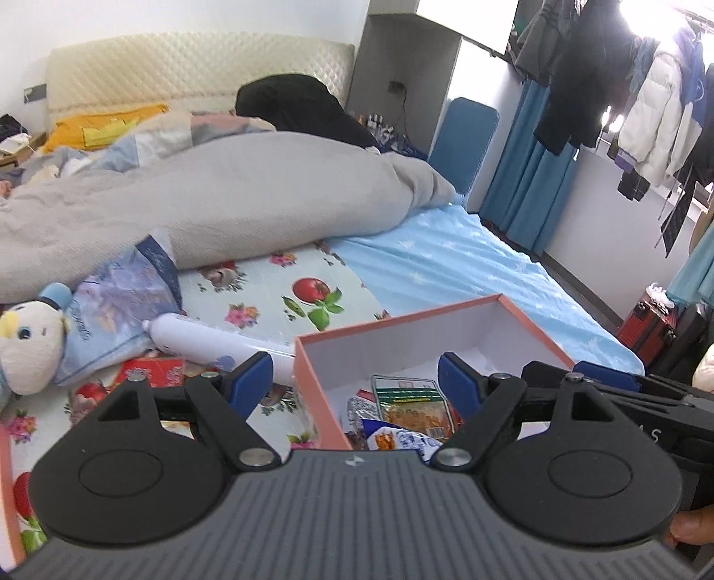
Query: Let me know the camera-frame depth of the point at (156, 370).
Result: ~378 millimeters
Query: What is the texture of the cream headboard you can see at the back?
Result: Quilted, in a diamond-like pattern.
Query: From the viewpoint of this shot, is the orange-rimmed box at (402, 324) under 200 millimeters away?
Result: Nope
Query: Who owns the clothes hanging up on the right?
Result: I can't tell from the photo.
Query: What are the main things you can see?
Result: A bed with bedding, a plush toy, a pink-edged box holding packets, a white cylinder, hanging clothes, a blue curtain and a black gripper.
